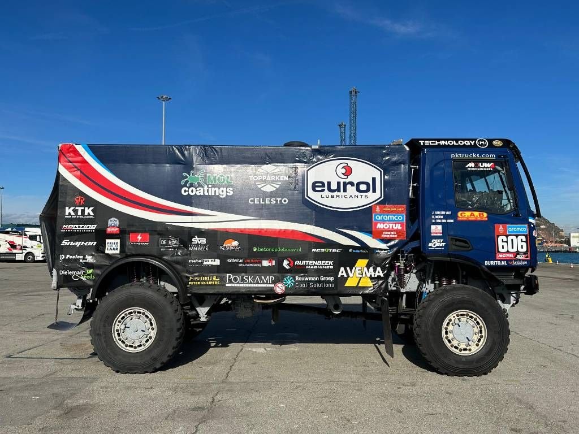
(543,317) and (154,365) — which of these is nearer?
(154,365)

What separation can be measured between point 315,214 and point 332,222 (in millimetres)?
254

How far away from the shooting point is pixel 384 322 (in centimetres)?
566

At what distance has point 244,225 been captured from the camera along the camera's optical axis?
5.57 metres

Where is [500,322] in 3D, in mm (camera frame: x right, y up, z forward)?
(2762, -1386, 5238)

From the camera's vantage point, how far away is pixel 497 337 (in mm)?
5230

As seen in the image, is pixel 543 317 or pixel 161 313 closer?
pixel 161 313

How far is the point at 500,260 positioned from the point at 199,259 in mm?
4112

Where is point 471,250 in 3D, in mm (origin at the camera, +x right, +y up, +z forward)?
(2482, -458, 5453)

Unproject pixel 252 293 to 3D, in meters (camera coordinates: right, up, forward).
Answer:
(-0.52, -1.06, 5.58)

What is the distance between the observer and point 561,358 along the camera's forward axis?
6102 mm

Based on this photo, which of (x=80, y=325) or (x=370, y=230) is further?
(x=80, y=325)

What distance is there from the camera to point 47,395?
14.8 feet

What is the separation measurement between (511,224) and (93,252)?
19.0 ft

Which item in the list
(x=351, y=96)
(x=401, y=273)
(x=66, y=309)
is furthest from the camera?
(x=351, y=96)

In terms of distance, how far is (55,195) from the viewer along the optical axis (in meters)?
5.95

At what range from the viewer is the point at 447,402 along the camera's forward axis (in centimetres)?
437

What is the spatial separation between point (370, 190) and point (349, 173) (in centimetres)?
38

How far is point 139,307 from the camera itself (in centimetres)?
536

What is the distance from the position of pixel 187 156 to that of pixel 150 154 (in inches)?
20.9

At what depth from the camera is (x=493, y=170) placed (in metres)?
5.64

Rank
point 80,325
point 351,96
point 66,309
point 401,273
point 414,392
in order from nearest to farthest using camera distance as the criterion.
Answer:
point 414,392 → point 401,273 → point 80,325 → point 66,309 → point 351,96

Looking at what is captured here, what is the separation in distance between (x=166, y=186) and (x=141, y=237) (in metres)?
0.78
